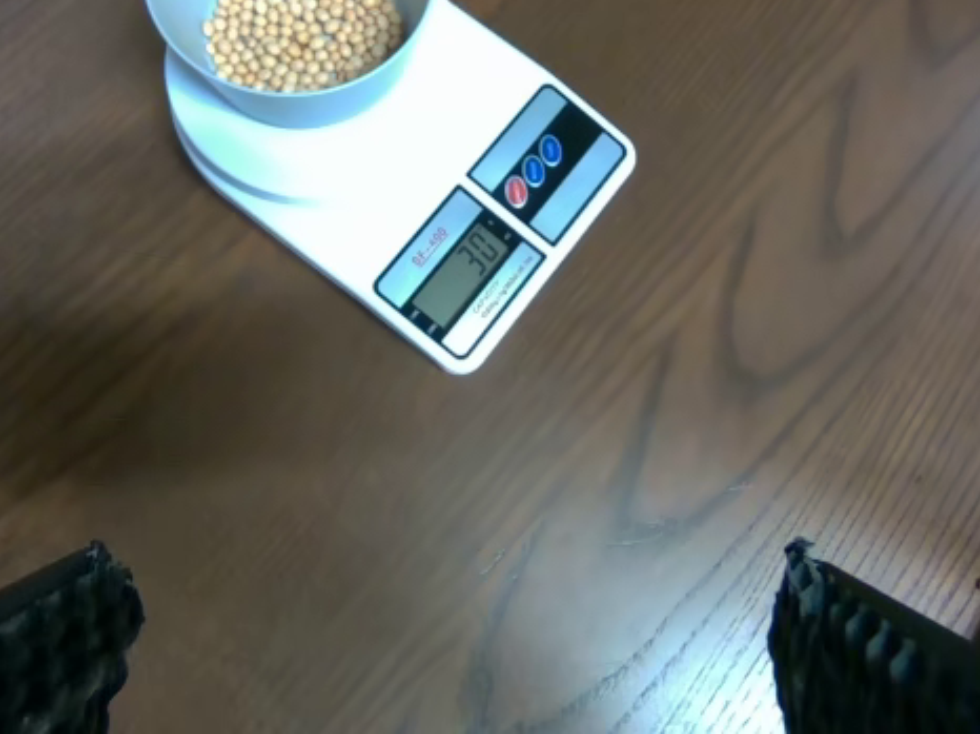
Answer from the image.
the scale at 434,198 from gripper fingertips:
10 in
